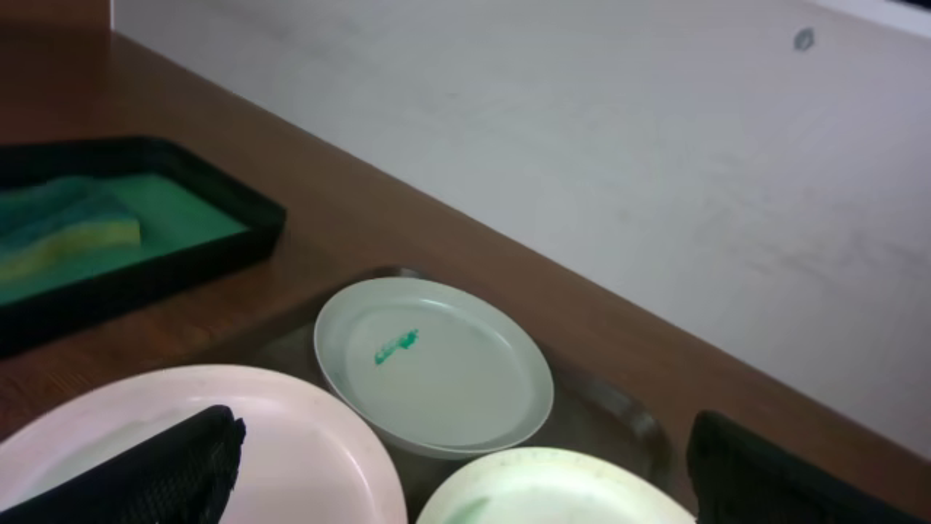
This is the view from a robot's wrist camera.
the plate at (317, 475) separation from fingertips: 20.2 cm
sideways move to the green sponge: 29.2 cm left
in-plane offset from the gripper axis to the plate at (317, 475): 8.0 cm left, then 14.5 cm down
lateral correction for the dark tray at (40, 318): left
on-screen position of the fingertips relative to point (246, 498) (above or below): above
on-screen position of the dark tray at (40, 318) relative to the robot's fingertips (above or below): above
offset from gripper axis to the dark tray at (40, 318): 24.2 cm left, then 7.0 cm down
